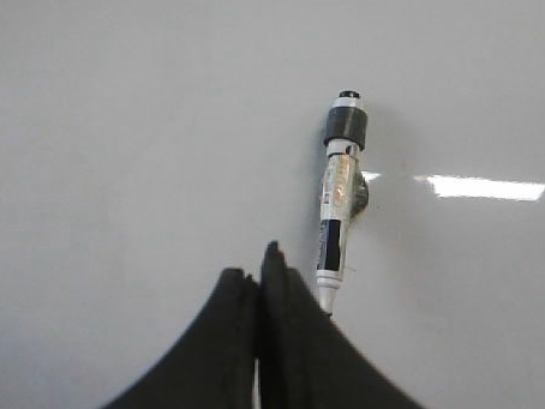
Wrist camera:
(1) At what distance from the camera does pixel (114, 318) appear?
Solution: 0.36 m
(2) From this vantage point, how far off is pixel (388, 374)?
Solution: 0.35 m
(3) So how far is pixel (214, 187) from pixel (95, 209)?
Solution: 0.08 m
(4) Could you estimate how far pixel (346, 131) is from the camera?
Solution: 0.34 m
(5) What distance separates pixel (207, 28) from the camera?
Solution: 0.37 m
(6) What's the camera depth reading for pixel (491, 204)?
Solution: 0.35 m
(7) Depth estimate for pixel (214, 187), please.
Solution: 0.36 m
